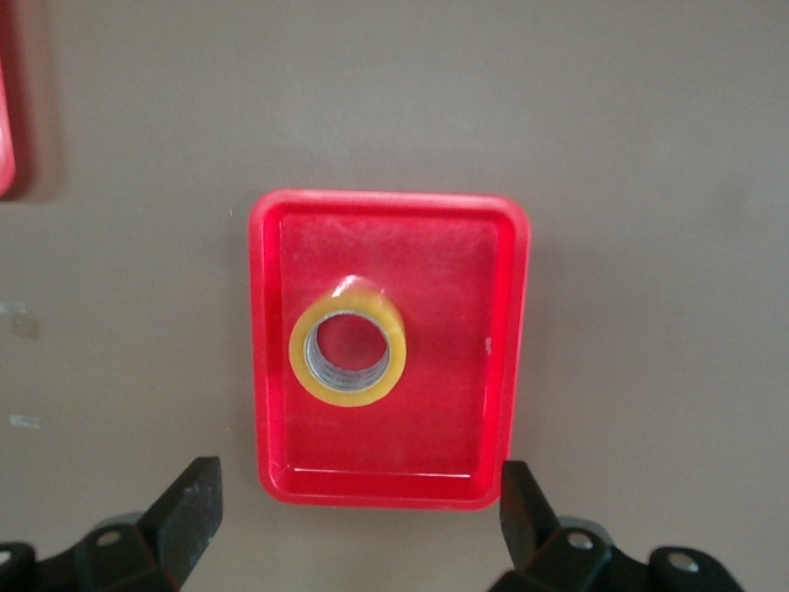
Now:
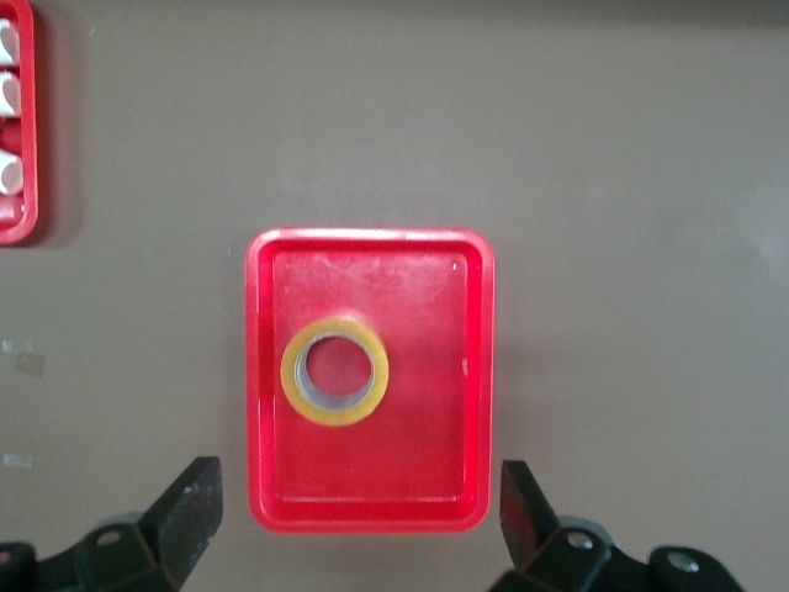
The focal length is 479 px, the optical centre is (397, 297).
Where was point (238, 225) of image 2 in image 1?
[240, 182]
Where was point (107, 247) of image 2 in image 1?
[97, 204]
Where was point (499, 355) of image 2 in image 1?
[528, 335]
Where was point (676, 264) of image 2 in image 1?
[738, 240]
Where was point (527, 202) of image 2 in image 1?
[572, 164]
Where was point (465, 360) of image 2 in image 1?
[489, 339]
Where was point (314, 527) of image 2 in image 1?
[325, 502]
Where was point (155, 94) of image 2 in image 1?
[139, 21]
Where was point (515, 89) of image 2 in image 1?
[570, 22]
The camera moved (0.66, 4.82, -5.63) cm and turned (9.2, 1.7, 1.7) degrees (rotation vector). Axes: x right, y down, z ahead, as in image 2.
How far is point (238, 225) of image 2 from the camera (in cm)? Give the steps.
Same point in image 1: (240, 182)
Lens distortion: small
Without the rotation = (240, 182) rotated by (-9.2, -1.7, -1.7) degrees = (226, 265)
Shift in y = 265 - 225 = 40 px
Pixels from centre = 265 - 297 = -32 px
Depth = (focal length * move down - pixels from centre * move ahead) / shift = (479 * 4.82 - (-32) * (-5.63)) / 40 = (2308.78 - 180.16) / 40 = 2128.62 / 40 = 53.2 cm
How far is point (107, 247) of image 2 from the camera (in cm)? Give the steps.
Same point in image 1: (97, 204)
Lens distortion: small
Without the rotation = (97, 204) rotated by (-9.2, -1.7, -1.7) degrees = (81, 290)
Shift in y = 290 - 247 = 43 px
Pixels from centre = 290 - 297 = -7 px
Depth = (focal length * move down - pixels from centre * move ahead) / shift = (479 * 4.82 - (-7) * (-5.63)) / 43 = (2308.78 - 39.41) / 43 = 2269.37 / 43 = 52.8 cm
